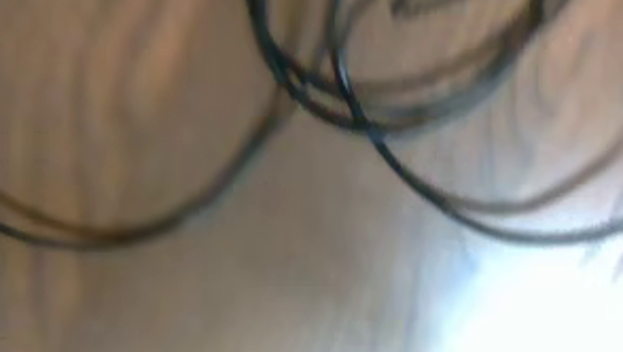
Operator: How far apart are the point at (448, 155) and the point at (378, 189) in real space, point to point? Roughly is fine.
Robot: Approx. 39 mm.
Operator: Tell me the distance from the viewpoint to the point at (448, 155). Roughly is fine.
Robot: Approx. 340 mm.
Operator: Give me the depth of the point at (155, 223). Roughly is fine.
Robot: Approx. 348 mm.
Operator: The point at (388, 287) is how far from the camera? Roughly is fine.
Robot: Approx. 353 mm.
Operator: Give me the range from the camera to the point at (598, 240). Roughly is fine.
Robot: Approx. 347 mm.
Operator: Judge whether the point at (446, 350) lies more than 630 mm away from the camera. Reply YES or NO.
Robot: NO.
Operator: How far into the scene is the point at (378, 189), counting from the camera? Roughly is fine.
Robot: Approx. 343 mm.
